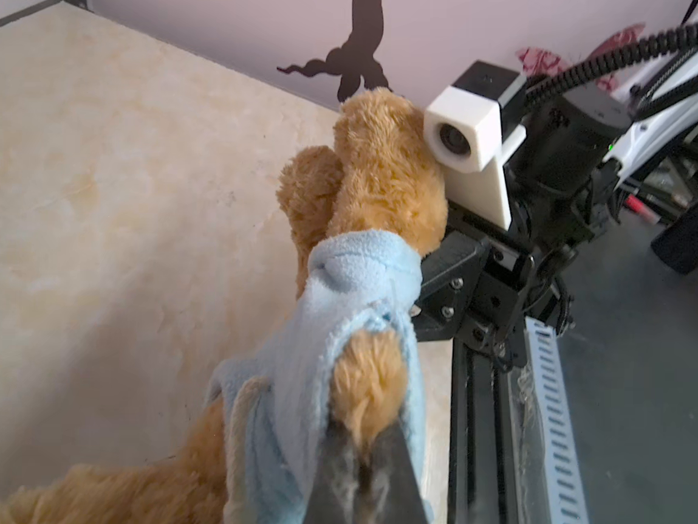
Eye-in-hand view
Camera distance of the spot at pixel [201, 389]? 36.2 centimeters.
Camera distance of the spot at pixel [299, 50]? 68.6 centimeters.
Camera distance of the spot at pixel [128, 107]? 53.5 centimeters.
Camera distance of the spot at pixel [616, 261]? 62.9 centimeters.
